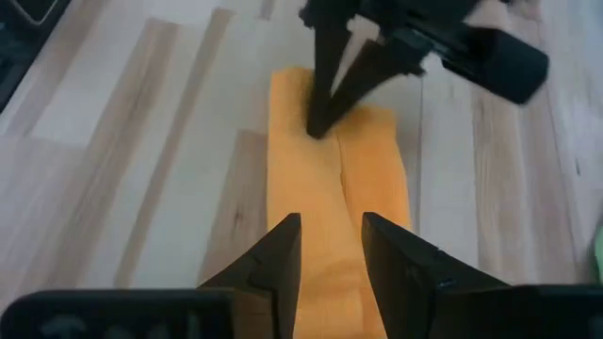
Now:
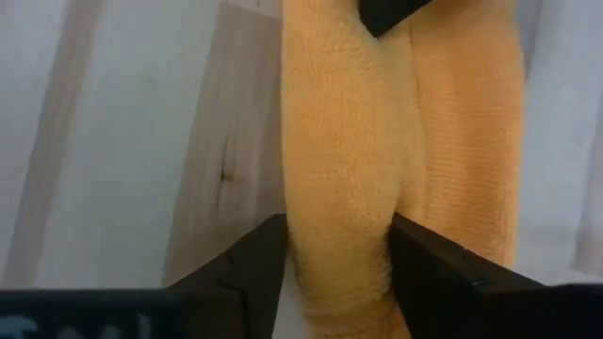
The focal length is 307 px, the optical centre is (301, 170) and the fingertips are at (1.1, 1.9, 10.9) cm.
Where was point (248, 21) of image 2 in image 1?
[251, 138]
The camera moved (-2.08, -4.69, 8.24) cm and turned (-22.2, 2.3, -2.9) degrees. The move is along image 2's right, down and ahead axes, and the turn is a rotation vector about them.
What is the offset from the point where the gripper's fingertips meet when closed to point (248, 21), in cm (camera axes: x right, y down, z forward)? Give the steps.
Same point in image 1: (251, 138)
Lens distortion: small, but the shift is too small to rely on once the turn is undone
Depth by eye ≈ 9.7 cm
Right of the camera = (x - centre x) × depth / focal length = (248 - 301) × 9.7 / 307 = -1.7 cm
Down from the camera = (y - centre y) × depth / focal length = (21 - 170) × 9.7 / 307 = -4.7 cm
Offset = (right, down, depth) - fingertips = (-1.7, -4.7, 9.7) - (1.1, 1.9, 10.9) = (-2.8, -6.6, -1.2) cm
Is that point where the fingertips would close? no
